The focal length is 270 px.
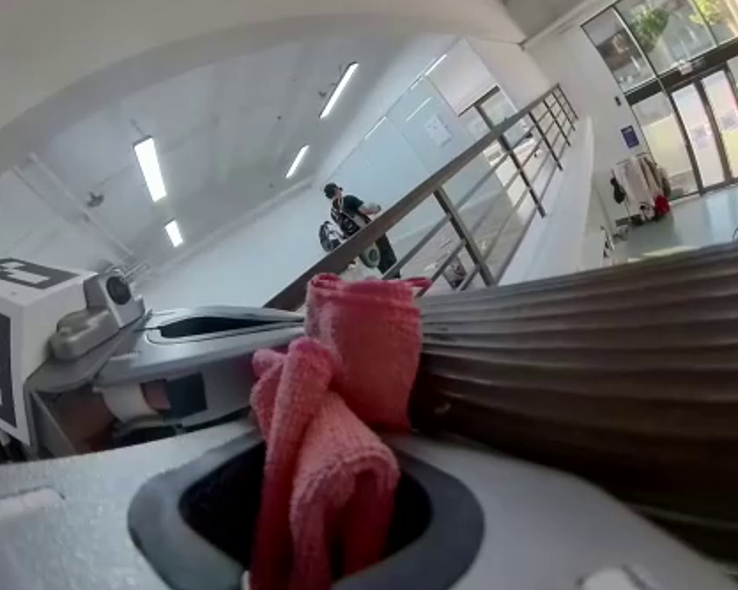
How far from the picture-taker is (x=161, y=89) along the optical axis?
197.9cm

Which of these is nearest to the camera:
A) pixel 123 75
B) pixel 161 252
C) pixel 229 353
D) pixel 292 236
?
pixel 229 353

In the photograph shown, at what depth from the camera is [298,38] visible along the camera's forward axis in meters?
1.135

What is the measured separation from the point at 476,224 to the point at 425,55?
3756mm

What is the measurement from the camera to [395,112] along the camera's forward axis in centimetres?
437.8

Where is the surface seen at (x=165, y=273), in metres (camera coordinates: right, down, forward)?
(-4.249, -0.439, 4.594)

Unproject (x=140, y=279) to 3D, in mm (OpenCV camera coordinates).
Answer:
(-4700, -314, 4298)

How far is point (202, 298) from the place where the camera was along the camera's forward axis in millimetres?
4856

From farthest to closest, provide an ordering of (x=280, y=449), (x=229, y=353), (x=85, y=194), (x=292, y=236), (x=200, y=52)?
1. (x=292, y=236)
2. (x=85, y=194)
3. (x=200, y=52)
4. (x=229, y=353)
5. (x=280, y=449)

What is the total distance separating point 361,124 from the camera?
4.940 meters

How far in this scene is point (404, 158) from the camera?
4858mm

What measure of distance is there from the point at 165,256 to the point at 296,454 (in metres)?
6.207

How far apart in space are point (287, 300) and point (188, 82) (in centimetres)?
336.3

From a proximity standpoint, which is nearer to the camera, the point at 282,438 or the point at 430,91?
the point at 282,438

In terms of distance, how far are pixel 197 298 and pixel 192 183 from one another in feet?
7.746

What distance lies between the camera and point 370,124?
4827 millimetres

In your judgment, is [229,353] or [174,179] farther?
[174,179]

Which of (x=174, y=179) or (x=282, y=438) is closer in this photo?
(x=282, y=438)

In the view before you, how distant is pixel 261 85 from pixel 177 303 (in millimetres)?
4421

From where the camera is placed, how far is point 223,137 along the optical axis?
366.6 centimetres

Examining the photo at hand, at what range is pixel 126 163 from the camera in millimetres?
2434

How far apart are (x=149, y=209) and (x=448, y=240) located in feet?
16.638

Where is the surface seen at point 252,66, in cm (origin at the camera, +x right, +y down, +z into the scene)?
(-144.4, -314.6, 272.2)
